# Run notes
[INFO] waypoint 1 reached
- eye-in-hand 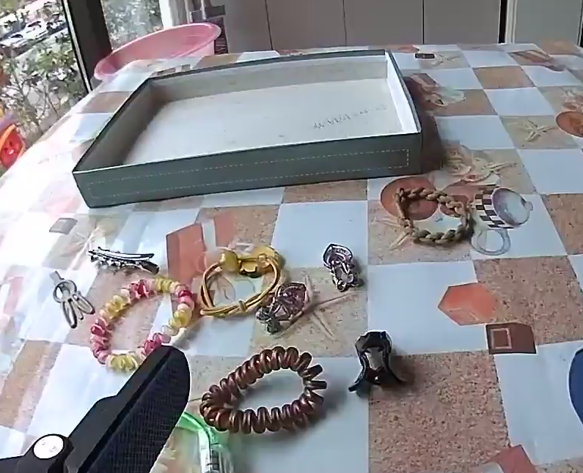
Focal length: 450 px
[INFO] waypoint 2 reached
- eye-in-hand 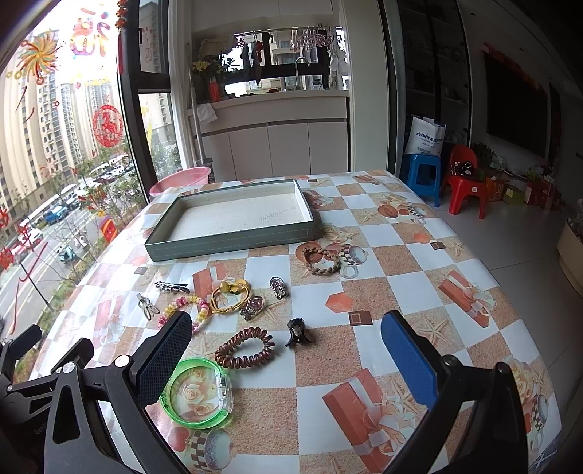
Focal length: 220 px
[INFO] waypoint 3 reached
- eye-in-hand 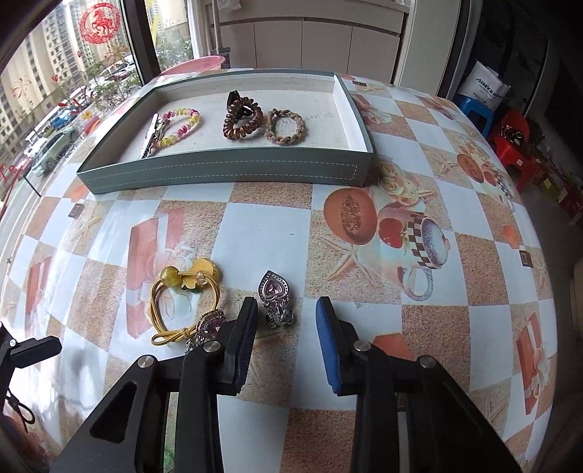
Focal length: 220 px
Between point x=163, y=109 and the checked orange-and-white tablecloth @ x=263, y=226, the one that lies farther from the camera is point x=163, y=109.
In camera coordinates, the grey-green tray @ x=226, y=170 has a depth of six inches.
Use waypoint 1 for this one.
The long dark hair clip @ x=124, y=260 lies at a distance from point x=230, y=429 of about six inches.
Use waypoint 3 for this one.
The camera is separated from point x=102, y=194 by seven inches.
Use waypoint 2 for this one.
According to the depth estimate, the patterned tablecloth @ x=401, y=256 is twelve inches from the camera.
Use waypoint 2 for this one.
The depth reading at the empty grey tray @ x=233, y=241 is thirteen inches.
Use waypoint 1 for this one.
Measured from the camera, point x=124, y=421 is three inches away.
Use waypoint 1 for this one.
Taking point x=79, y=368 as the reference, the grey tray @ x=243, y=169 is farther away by four inches.
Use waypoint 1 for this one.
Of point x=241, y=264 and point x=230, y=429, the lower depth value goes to point x=230, y=429.
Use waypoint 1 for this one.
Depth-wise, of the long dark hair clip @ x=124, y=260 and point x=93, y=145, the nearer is the long dark hair clip @ x=124, y=260.
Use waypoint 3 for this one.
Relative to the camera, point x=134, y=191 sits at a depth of seven inches.
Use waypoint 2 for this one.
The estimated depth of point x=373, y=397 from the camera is six inches.
